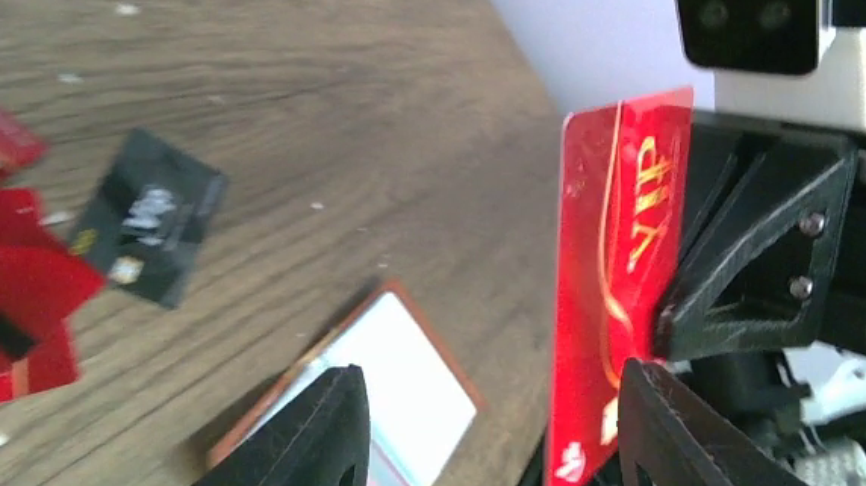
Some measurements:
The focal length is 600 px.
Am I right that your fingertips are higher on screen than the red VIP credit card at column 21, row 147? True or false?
False
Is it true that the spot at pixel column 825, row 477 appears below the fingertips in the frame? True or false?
True
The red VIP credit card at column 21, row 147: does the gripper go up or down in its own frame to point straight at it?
Down
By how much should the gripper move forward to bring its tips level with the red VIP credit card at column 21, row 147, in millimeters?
166 millimeters
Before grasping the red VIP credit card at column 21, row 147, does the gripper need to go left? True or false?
True
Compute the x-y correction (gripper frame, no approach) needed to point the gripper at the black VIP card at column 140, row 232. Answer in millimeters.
Left: 166 millimeters, down: 66 millimeters
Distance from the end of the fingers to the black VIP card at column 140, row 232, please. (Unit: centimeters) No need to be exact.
25 centimeters
